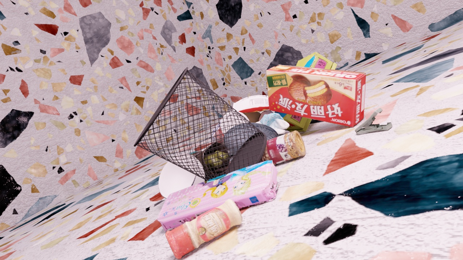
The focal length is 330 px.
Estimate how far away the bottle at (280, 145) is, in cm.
71.2
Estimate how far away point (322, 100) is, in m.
0.776
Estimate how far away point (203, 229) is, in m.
0.455
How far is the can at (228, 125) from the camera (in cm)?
88.8
